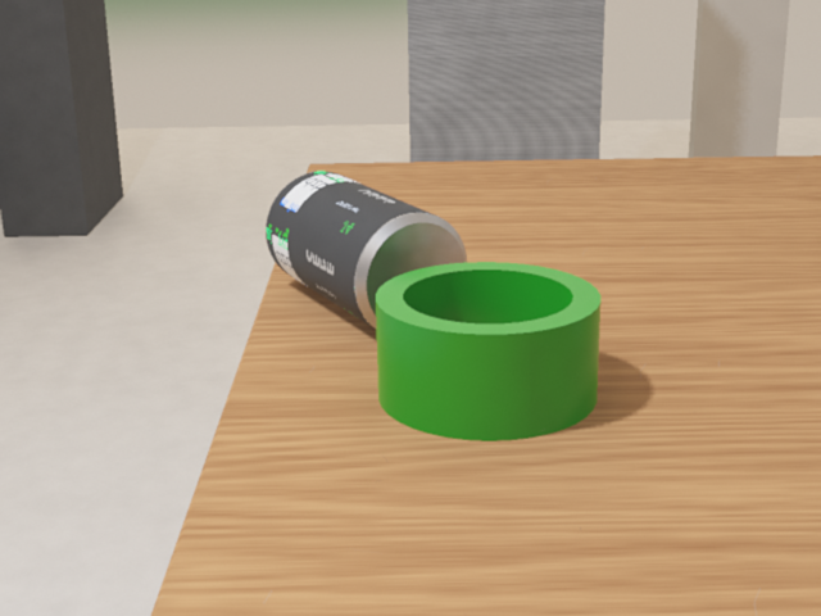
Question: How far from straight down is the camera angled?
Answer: approximately 71 deg

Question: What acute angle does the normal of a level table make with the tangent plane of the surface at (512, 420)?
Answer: approximately 0 deg

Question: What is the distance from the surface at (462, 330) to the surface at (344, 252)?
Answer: approximately 13.2 centimetres

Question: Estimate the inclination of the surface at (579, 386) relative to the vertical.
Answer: approximately 0 deg

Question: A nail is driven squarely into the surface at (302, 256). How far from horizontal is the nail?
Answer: approximately 1 deg

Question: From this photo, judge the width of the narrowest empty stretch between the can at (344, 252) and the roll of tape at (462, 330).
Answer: approximately 2.8 centimetres

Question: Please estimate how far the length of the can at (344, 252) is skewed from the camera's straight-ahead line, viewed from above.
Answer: approximately 29 deg

